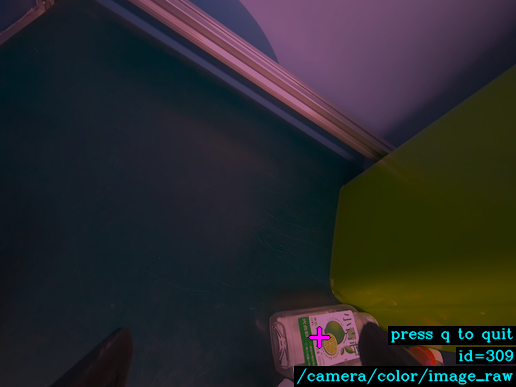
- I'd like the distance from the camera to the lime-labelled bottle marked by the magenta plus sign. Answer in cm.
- It's roughly 26.7 cm from the lens.
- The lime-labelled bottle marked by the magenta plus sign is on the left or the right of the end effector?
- That's right.
